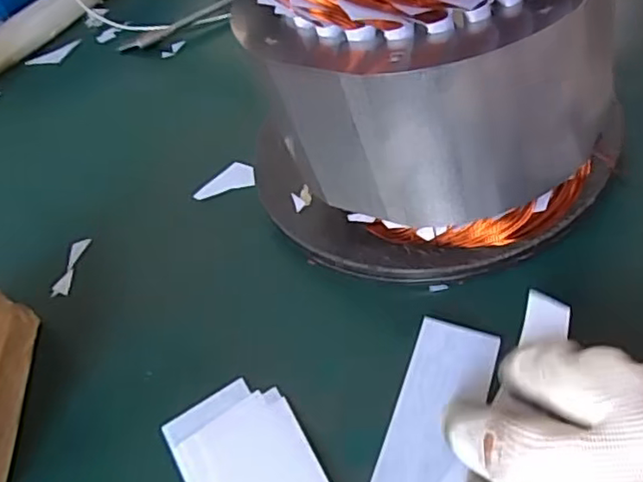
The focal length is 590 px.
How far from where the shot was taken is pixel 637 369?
0.156 metres

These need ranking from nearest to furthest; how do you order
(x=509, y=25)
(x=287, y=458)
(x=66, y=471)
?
(x=509, y=25)
(x=287, y=458)
(x=66, y=471)

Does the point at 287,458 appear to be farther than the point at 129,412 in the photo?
No

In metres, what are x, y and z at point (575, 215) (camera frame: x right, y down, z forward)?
(0.115, -0.011, 0.253)

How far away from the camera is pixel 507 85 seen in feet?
0.594

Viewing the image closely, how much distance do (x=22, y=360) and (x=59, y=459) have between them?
51 mm

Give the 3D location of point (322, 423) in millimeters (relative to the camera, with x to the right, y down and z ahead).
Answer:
(4, 68, 247)

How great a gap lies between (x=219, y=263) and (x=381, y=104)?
0.487 ft

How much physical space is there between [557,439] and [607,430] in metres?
0.014

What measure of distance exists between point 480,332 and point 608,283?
58mm

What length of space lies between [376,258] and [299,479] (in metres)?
0.090

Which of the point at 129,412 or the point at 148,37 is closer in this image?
the point at 129,412

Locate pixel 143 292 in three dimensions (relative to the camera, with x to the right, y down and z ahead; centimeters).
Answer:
(-7.9, 2.1, 31.7)

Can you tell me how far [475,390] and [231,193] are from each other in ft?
0.578

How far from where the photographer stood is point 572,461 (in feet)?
0.506

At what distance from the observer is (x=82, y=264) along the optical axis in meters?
0.340

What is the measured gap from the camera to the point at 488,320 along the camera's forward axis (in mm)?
247

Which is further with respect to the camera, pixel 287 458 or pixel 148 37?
pixel 148 37

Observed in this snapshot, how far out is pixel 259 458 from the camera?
0.792 feet

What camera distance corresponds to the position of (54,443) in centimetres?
27.8

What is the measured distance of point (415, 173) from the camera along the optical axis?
0.691 ft

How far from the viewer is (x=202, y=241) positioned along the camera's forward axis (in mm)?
326

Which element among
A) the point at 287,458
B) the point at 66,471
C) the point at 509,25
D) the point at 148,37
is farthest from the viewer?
the point at 148,37
